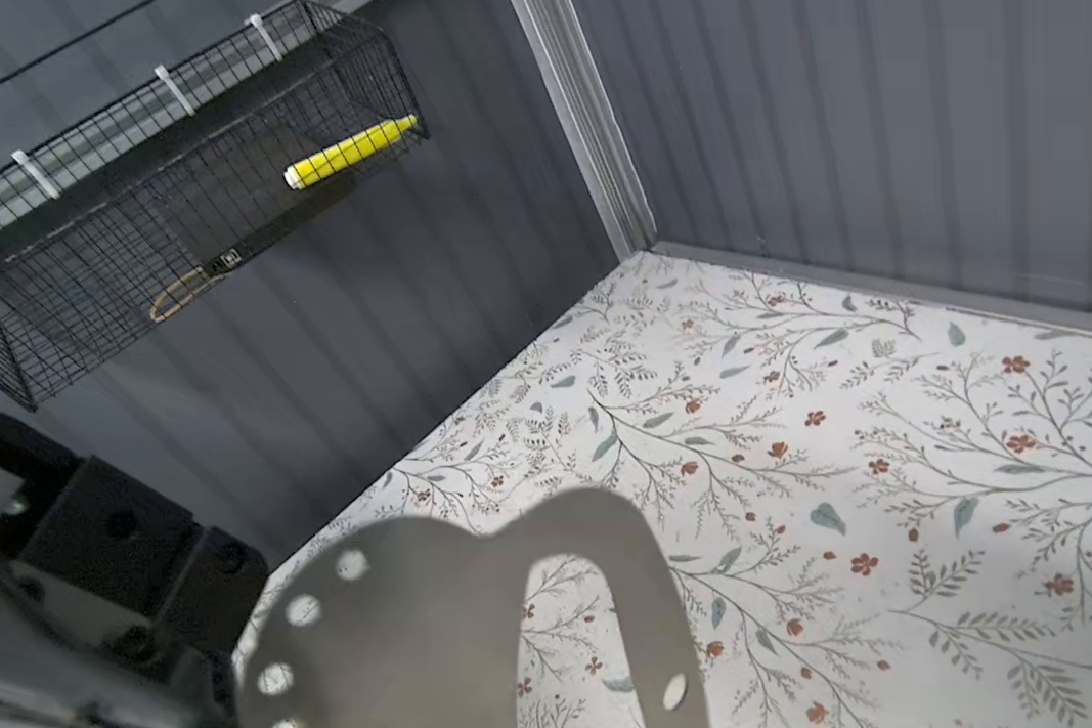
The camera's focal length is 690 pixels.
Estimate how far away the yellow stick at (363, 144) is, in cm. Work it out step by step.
Actual size ≈ 11.8 cm
Endpoints: (287, 181), (418, 118)
Apparent size = √((418 - 287)² + (181 - 118)²) = 145 px
Depth = focal length × actual size / apparent size = 690 × 11.8 / 145 = 56.2 cm
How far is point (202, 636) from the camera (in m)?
0.166
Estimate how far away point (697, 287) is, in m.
0.768
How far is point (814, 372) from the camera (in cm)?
59.5
